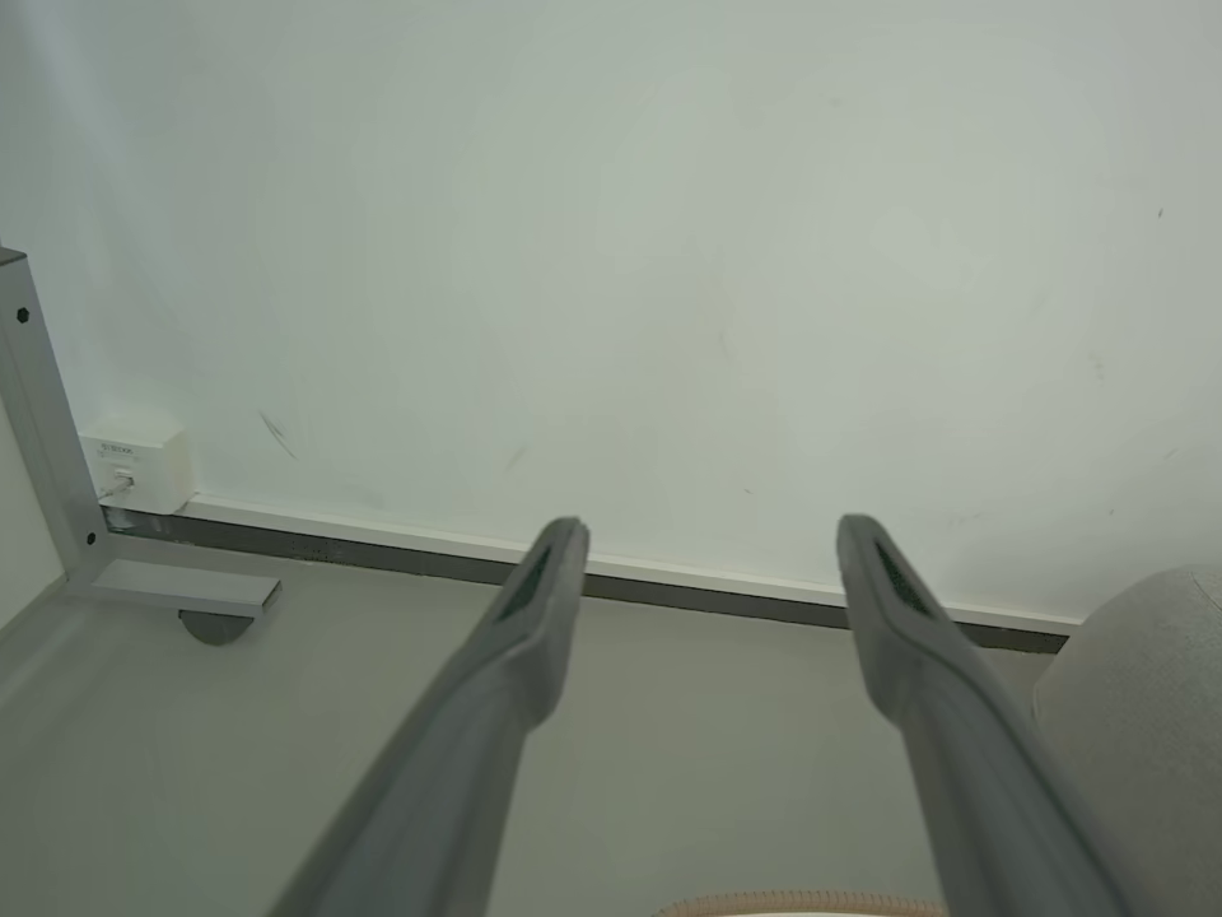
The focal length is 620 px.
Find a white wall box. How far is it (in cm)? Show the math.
Pixel: (135, 460)
Opposite edges: (126, 412), (151, 512)
Apparent span = sqrt((151 - 126)**2 + (512 - 412)**2) = 103 px
Real span ~ 11.3 cm
Depth = focal length * real span / apparent span = 620 * 11.3 / 103 = 68.0 cm
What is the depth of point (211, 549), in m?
0.737
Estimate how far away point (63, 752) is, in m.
0.519
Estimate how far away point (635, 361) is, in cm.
66.8
